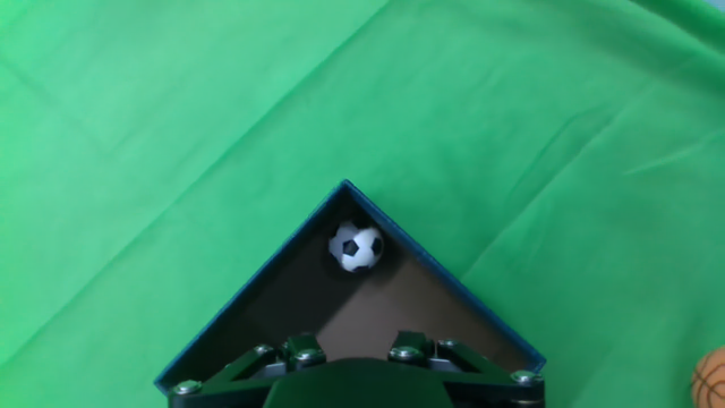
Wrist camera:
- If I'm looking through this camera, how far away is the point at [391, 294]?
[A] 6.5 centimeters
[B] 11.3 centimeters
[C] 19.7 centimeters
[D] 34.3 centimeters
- D
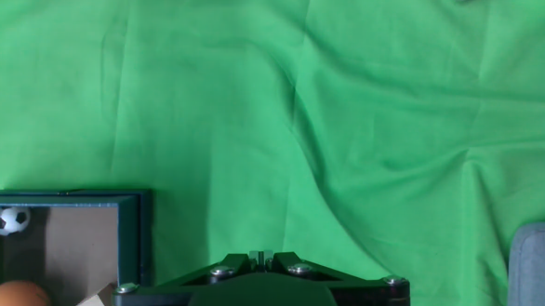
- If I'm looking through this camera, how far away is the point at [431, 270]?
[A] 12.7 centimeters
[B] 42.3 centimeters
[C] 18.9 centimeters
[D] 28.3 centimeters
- B
